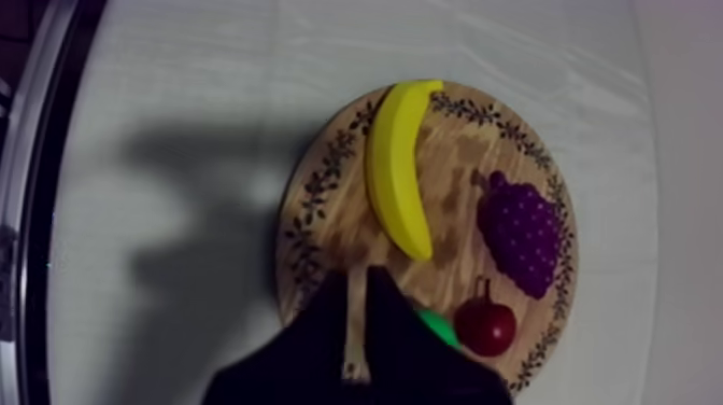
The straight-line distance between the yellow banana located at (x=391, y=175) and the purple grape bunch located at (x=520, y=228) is 0.12 m.
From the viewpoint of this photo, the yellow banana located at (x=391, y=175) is 0.29 m away.
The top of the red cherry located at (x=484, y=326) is 0.04 m above the table.
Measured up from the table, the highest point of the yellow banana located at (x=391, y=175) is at 0.04 m.
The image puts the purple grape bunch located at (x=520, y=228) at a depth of 0.32 m.
